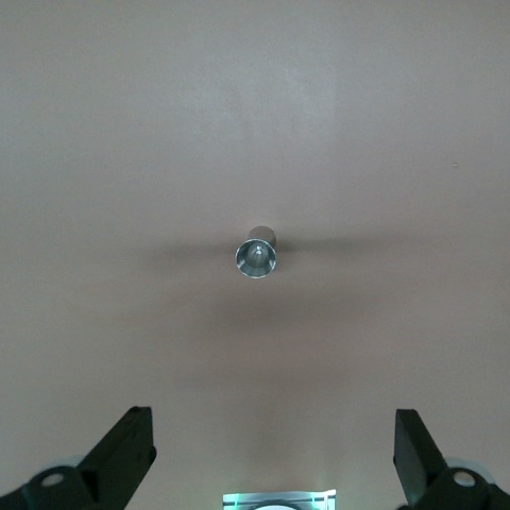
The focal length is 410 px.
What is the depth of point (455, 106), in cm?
56.1
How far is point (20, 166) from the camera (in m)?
0.558
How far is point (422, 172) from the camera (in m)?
0.583
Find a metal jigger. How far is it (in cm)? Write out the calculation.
Pixel: (257, 257)
Opposite edges: (237, 252), (274, 252)
Apparent size = 274 − 237 = 37 px
Actual size ≈ 4.5 cm
Distance from the camera = focal length × actual size / apparent size = 410 × 4.5 / 37 = 49.9 cm
